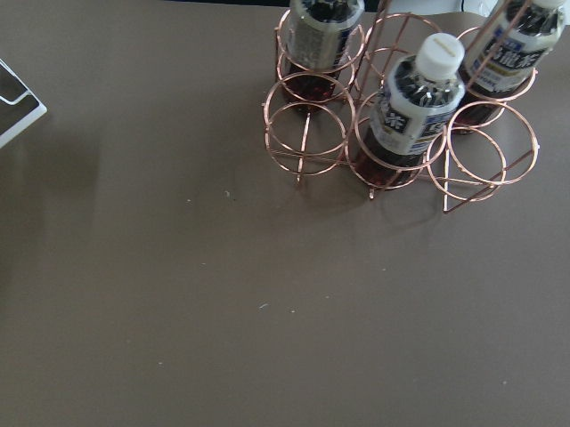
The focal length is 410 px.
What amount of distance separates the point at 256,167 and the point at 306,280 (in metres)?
0.146

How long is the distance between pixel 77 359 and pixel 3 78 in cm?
34.6

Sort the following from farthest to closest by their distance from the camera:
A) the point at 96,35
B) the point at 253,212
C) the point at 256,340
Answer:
the point at 96,35
the point at 253,212
the point at 256,340

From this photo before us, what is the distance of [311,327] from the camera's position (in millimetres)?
457

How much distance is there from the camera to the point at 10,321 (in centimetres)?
44.4

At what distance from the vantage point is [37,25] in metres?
0.528

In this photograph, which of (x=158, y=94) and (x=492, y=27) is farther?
(x=158, y=94)

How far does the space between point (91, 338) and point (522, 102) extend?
59.0 centimetres

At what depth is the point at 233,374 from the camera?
0.443 meters

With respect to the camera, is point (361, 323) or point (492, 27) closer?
point (492, 27)

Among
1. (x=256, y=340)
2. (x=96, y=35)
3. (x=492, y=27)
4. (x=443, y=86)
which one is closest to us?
(x=443, y=86)

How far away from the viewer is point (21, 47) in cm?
52.0

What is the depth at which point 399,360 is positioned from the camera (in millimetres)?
453

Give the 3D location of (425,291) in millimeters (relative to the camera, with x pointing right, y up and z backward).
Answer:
(159, -86, -471)

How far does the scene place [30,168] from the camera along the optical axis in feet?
1.588

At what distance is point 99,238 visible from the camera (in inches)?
18.45

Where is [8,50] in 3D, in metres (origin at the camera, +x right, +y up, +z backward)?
(-0.349, 0.209, -0.518)

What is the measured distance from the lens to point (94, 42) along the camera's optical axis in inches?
20.67

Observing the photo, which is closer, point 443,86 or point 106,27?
point 443,86

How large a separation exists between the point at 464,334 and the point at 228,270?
273 mm

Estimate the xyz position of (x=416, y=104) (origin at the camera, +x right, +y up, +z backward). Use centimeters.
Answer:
(10.5, 9.0, -33.3)

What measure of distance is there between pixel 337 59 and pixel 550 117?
30.1cm

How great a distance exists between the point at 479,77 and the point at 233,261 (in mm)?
323
